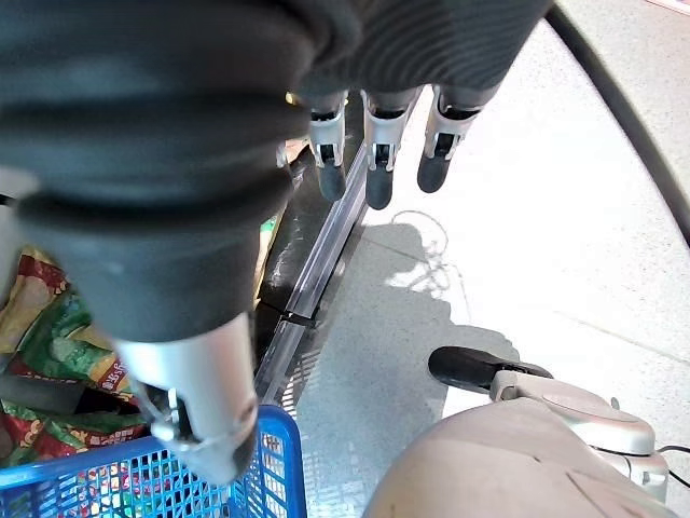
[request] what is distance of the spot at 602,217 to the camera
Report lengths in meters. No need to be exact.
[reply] Roughly 0.57 m from the viewpoint.
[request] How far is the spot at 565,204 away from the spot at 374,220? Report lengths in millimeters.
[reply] That's roughly 328 mm.
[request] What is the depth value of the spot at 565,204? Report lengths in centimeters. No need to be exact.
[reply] Somewhere near 59 cm.
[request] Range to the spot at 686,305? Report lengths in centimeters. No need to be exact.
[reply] That's 53 cm.
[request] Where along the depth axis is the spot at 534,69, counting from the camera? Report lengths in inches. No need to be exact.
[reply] About 25 in.
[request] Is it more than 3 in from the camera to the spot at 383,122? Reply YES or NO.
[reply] YES
